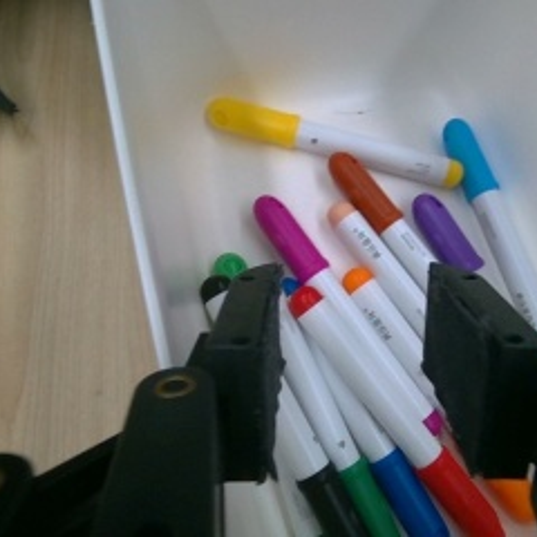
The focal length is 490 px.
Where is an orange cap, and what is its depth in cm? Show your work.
Position in the image: (354, 180)
Edges: (333, 154), (389, 224)
Size in the image = √((389 - 333)² + (224 - 154)²) = 90 px
Actual size ≈ 4.5 cm
Depth = focal length · actual size / size in the image = 490 · 4.5 / 90 = 24.5 cm
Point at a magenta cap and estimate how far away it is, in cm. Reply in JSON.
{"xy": [300, 256], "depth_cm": 22.3}
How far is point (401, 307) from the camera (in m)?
0.226
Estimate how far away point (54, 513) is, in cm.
5.9
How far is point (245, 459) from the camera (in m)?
0.076
